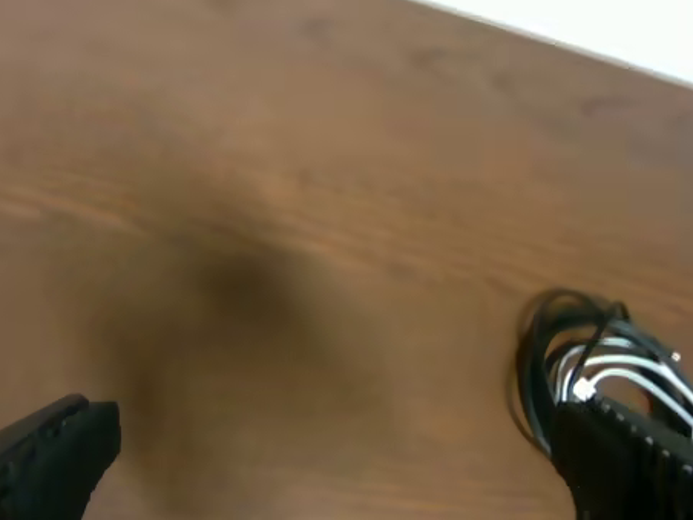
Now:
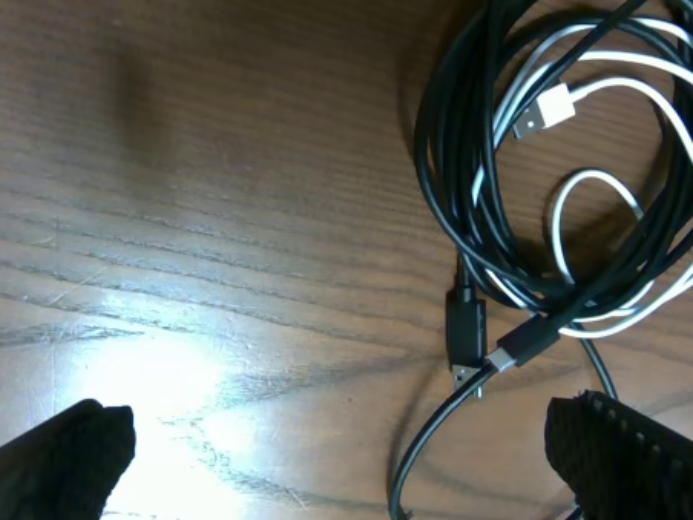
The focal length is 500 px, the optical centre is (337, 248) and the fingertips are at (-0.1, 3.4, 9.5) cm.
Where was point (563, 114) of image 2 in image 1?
[589, 392]
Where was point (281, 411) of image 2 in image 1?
out of view
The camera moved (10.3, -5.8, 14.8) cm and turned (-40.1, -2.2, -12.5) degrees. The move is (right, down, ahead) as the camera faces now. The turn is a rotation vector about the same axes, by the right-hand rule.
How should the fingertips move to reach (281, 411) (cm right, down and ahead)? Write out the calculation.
Same point in image 1: out of view, so can't triangulate
Estimated depth ≈ 19.5 cm
Right of the camera = (x − centre x) × depth / focal length = (281 − 337) × 19.5 / 500 = -2.2 cm
Down from the camera = (y − centre y) × depth / focal length = (411 − 248) × 19.5 / 500 = 6.4 cm
Offset = (right, down, depth) − fingertips = (-2.2, 6.4, 19.5) − (-0.1, 3.4, 9.5) = (-2.1, 3.0, 10.0) cm
Between the fingers? no
